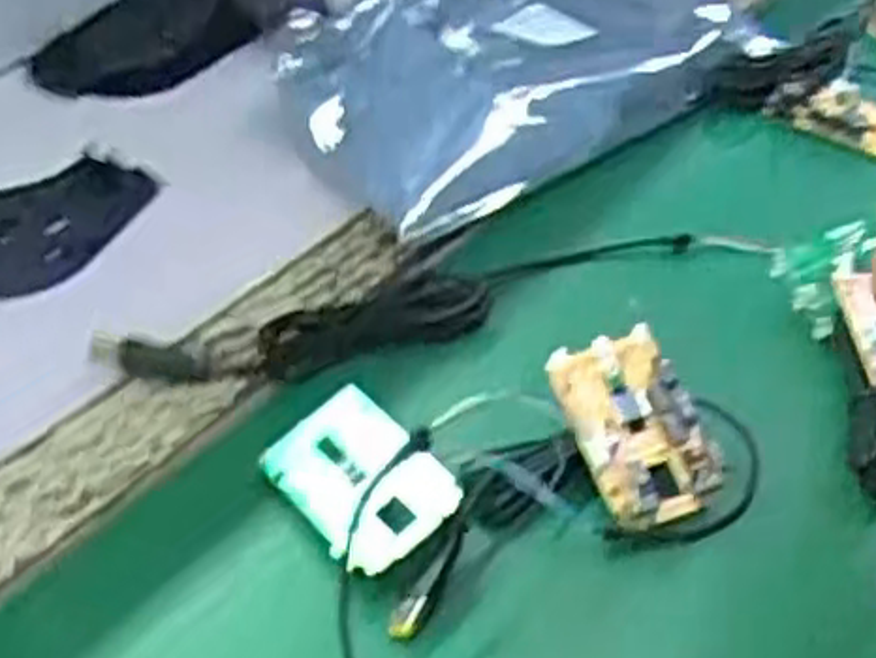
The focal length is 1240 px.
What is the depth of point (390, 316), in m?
0.529
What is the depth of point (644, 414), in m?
0.469
